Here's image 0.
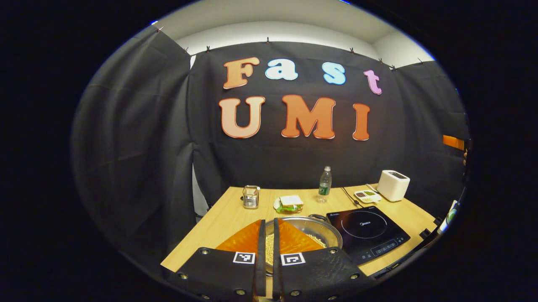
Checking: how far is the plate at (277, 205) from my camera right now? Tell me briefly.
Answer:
The plate at (277, 205) sits about 0.623 m away.
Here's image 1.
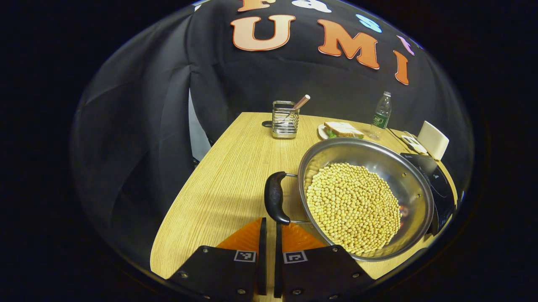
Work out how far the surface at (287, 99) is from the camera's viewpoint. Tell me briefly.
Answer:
It's about 0.618 m away.
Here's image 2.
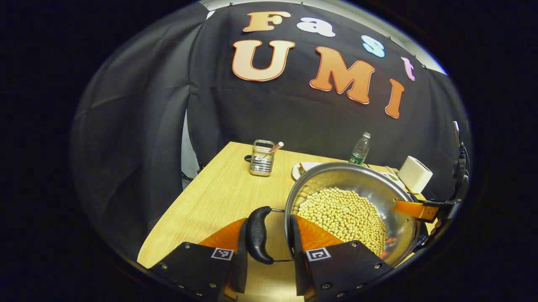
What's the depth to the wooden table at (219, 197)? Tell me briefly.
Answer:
Roughly 0.320 m from the viewpoint.
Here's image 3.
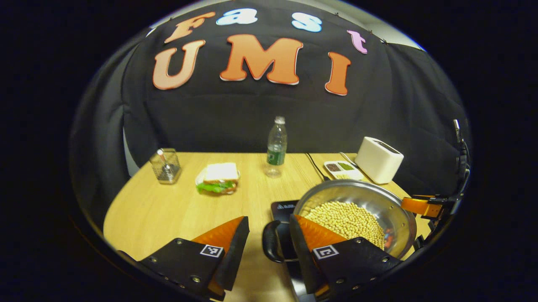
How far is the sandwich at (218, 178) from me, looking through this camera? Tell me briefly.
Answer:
0.362 m or so.
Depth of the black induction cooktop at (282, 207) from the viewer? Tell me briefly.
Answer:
The black induction cooktop at (282, 207) sits about 0.269 m away.
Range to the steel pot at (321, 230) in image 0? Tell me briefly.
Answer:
The camera is 0.356 m from the steel pot at (321, 230) in image 0.
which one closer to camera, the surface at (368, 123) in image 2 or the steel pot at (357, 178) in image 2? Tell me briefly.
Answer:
The steel pot at (357, 178) in image 2 is closer.
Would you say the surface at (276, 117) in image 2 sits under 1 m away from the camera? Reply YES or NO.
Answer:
YES
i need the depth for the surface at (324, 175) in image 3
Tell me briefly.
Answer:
Roughly 0.450 m.
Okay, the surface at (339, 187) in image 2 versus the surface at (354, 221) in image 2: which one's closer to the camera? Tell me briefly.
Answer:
The surface at (354, 221) in image 2 is nearer.
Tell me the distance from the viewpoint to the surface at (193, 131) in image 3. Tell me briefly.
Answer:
Approximately 0.593 m.
